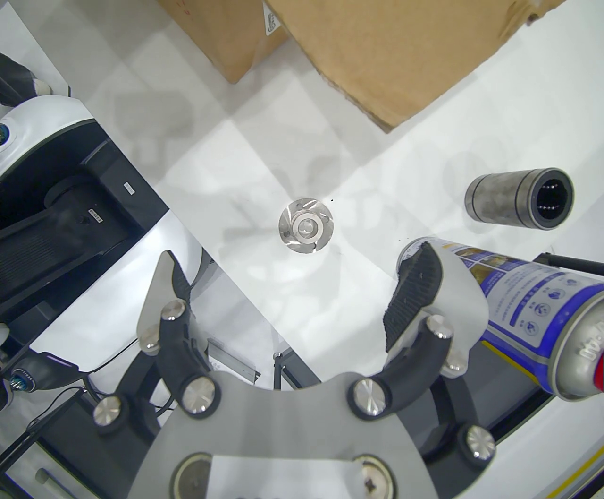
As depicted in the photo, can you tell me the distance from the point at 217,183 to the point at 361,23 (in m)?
0.190

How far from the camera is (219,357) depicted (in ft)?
2.727

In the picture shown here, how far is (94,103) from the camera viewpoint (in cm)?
21.2

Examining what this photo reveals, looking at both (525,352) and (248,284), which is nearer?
(525,352)

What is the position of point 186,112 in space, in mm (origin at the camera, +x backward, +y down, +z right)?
(-217, -126, -104)

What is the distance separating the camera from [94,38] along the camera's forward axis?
201 millimetres

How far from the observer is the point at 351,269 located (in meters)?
0.246

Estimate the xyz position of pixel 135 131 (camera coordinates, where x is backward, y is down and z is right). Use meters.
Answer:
(-0.218, -0.110, -0.156)

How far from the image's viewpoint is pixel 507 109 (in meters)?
0.222

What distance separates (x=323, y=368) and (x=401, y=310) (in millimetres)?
217

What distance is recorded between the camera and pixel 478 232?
24.2 centimetres

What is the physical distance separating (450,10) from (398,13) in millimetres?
19

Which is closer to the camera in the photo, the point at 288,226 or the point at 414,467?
the point at 414,467

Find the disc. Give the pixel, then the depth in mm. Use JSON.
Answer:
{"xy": [305, 225], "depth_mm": 238}

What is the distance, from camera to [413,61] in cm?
7.0

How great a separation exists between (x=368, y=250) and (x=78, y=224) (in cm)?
67.7

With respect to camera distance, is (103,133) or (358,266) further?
(103,133)

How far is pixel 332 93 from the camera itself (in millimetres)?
217
